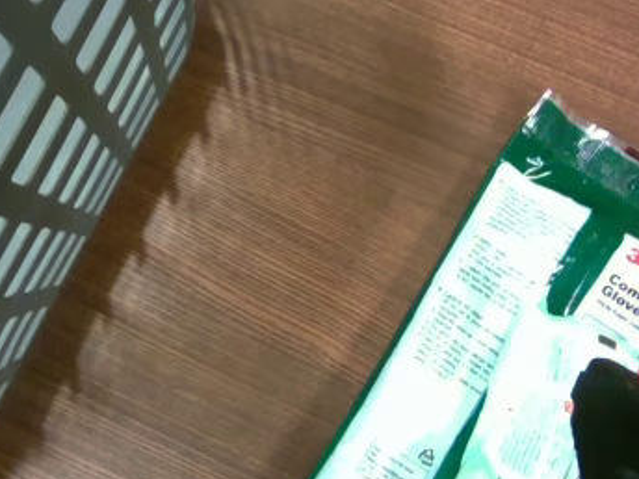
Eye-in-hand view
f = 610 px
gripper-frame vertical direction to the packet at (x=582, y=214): Down.
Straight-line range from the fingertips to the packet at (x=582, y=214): 28 cm.
